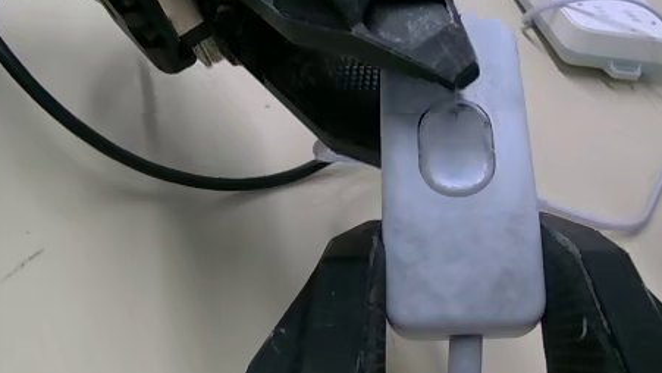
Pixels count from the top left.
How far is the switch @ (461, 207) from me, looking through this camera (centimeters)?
Around 8.8 cm
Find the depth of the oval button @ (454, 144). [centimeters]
Around 9.1 cm
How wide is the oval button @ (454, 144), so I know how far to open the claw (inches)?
Around 0.5 in
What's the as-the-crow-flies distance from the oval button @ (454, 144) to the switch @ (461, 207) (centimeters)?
Around 1.0 cm
